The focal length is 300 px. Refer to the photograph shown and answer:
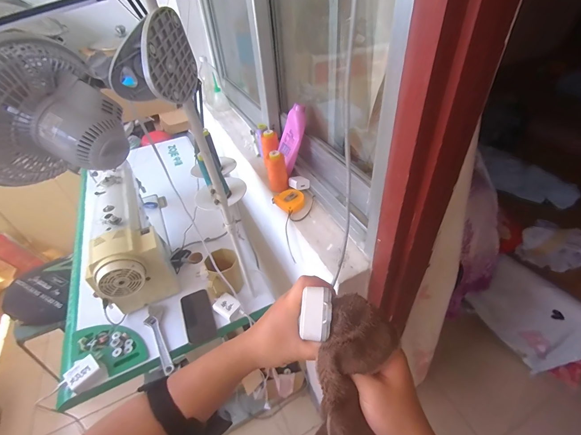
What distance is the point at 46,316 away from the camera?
3.658ft

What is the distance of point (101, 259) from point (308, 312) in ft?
1.867

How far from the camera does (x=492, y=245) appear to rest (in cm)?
110.4

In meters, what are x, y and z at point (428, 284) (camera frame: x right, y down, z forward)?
(0.426, 0.205, 0.903)

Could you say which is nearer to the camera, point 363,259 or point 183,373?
point 183,373

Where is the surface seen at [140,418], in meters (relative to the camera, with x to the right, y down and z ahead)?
(-0.158, 0.213, 0.318)

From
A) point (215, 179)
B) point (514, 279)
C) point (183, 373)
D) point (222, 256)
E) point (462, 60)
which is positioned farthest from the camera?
point (514, 279)

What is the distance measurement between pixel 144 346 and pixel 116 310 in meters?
0.122

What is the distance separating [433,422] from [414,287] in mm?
952

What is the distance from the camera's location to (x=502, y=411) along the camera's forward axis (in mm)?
1181

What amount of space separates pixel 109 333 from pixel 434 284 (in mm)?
912

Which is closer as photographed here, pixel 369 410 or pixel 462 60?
pixel 369 410

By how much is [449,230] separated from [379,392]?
651 mm

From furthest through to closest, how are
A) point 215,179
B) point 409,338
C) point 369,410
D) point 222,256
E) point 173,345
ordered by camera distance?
point 409,338, point 222,256, point 173,345, point 215,179, point 369,410

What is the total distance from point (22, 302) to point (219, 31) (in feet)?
4.240

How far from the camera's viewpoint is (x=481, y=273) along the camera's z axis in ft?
3.777

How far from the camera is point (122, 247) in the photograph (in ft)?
2.320

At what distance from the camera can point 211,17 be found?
1.139 metres

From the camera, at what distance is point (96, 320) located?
819mm

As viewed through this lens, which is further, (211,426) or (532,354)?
(532,354)

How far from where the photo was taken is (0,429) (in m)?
1.306

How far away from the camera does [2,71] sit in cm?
36.2

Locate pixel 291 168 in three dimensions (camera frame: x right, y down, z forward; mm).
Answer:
(4, -137, 815)
